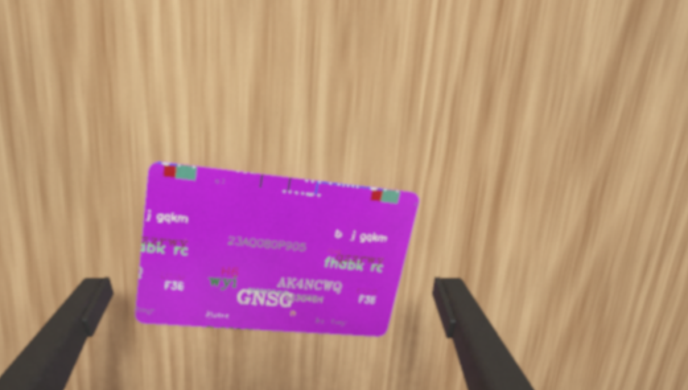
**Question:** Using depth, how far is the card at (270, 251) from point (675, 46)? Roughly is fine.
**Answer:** 15 cm

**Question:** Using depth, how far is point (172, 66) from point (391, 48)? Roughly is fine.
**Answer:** 6 cm

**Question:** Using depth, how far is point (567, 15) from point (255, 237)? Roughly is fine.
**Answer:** 12 cm

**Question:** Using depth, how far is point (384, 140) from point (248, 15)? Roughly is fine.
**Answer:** 6 cm

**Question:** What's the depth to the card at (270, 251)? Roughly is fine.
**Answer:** 15 cm

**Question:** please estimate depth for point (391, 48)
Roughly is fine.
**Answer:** 14 cm

